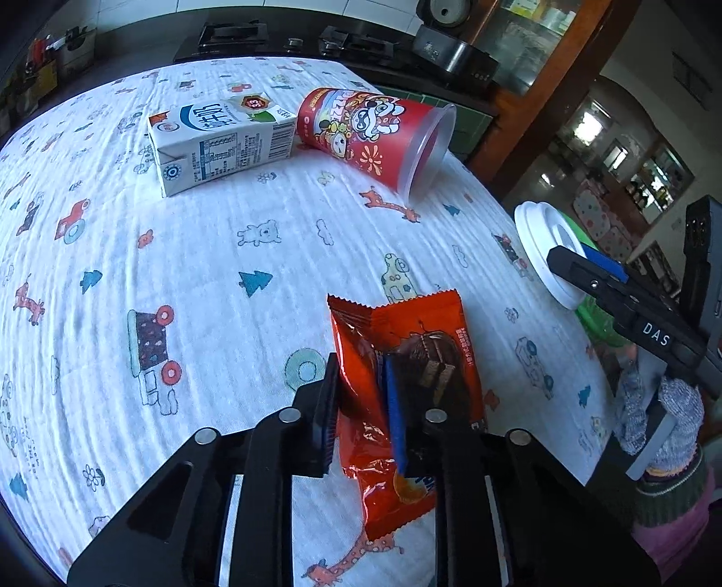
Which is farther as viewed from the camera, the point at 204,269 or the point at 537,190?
the point at 537,190

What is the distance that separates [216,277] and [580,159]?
20.092ft

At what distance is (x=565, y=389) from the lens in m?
0.172

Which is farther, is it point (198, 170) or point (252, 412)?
point (198, 170)

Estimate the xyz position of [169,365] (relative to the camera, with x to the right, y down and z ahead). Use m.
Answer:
(-0.090, 0.035, 0.103)

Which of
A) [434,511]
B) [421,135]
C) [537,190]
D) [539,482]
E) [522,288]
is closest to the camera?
[539,482]

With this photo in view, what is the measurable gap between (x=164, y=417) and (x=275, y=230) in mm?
123

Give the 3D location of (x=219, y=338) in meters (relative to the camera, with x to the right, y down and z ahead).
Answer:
(-0.068, 0.023, 0.119)

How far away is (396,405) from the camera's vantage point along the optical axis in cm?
8.3

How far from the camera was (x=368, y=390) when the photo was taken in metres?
0.102

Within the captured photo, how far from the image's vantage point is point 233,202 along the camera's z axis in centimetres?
16.4

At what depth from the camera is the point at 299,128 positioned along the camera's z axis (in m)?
0.201

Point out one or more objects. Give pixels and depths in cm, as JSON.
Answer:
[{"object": "milk carton", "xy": [217, 139], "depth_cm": 14.3}, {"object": "red cup", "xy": [375, 130], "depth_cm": 16.8}, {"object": "printed tablecloth", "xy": [181, 270], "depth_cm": 12.9}]

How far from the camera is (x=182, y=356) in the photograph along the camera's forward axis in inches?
4.26

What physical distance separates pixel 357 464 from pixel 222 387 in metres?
0.067

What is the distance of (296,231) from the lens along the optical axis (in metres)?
0.167

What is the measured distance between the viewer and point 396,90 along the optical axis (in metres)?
0.637

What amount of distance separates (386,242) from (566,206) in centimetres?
389.6
